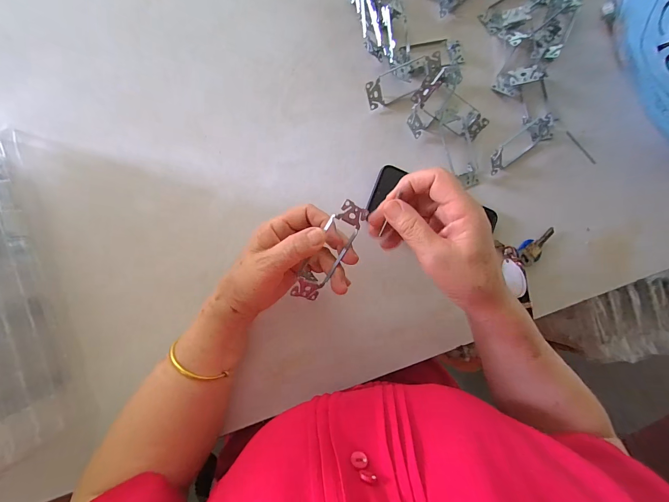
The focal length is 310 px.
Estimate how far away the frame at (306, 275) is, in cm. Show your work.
Edge pixels: (355, 204), (302, 297)
Physical span ≈ 10.6 cm
Span in pixels = √((355 - 302)² + (297 - 204)²) = 107 px
Depth = focal length × physical span / span in pixels = 310 × 10.6 / 107 = 30.7 cm
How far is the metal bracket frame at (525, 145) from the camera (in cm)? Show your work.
Edge pixels: (490, 159), (554, 118)
Physical span ≈ 10.4 cm
Span in pixels = √((554 - 490)² + (159 - 118)²) = 76 px
Depth = focal length × physical span / span in pixels = 310 × 10.4 / 76 = 42.4 cm
